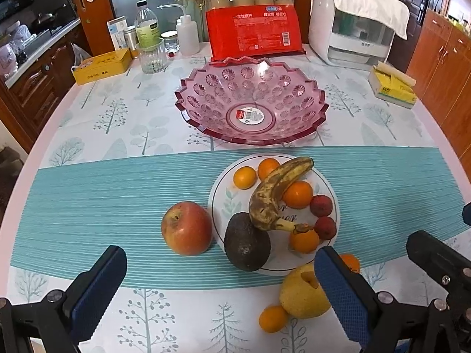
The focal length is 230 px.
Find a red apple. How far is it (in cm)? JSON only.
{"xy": [185, 223], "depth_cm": 26.6}
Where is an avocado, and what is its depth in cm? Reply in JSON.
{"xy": [247, 244], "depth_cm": 25.1}
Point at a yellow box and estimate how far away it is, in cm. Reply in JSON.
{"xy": [115, 62], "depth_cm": 56.1}
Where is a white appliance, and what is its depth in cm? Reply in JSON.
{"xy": [344, 39], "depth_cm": 46.8}
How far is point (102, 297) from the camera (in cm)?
8.0
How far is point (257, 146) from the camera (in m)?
0.398
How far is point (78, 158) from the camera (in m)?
0.412
